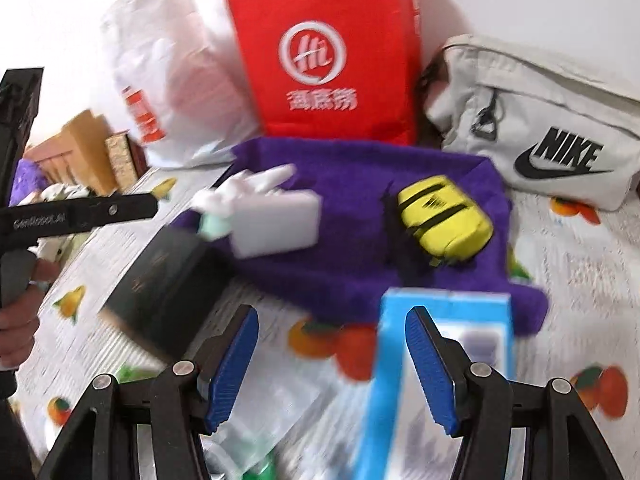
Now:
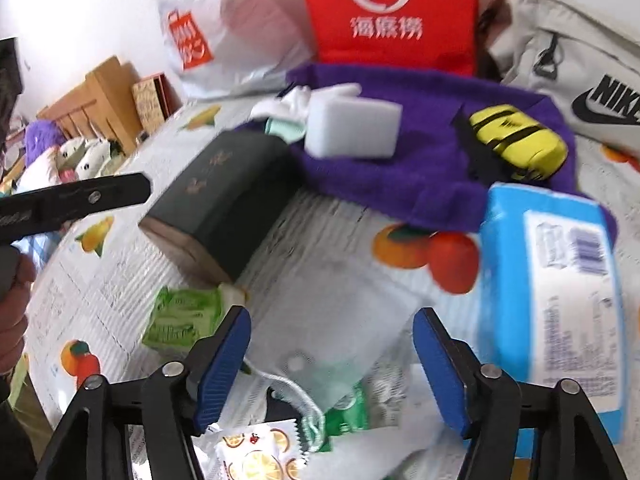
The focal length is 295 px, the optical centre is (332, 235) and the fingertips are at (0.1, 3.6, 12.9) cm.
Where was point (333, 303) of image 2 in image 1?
[253, 387]
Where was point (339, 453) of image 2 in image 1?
out of view
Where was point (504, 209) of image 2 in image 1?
[390, 320]
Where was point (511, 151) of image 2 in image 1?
[428, 237]
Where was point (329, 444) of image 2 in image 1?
out of view
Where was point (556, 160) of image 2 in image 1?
[476, 243]
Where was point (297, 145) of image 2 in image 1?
[225, 241]
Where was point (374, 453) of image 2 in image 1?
out of view
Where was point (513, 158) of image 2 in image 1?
[430, 244]
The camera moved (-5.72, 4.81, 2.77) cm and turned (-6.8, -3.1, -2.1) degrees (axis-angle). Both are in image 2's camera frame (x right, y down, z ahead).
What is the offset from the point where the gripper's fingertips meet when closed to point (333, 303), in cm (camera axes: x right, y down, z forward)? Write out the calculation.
Same point in image 1: (253, 387)
Lens distortion: too large to triangulate
Estimated depth ≈ 19.8 cm
Right of the camera = (x - centre x) × depth / focal length = (333 - 332) × 19.8 / 295 = 0.1 cm
Down from the camera = (y - centre y) × depth / focal length = (303 - 235) × 19.8 / 295 = 4.6 cm
Offset = (right, down, depth) - fingertips = (0.1, 4.6, 19.8) - (0.1, 3.6, 12.9) = (0.0, 1.0, 6.9) cm
Between the fingers? no
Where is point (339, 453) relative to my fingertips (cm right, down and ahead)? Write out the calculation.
Same point in image 1: out of view, so can't triangulate
Estimated depth ≈ 12.4 cm
Right of the camera ≈ 0.4 cm
Down from the camera ≈ 11.5 cm
Offset = (right, down, depth) - fingertips = (0.4, 11.5, 12.4) - (0.1, 3.6, 12.9) = (0.3, 7.9, -0.5) cm
Between the fingers? no
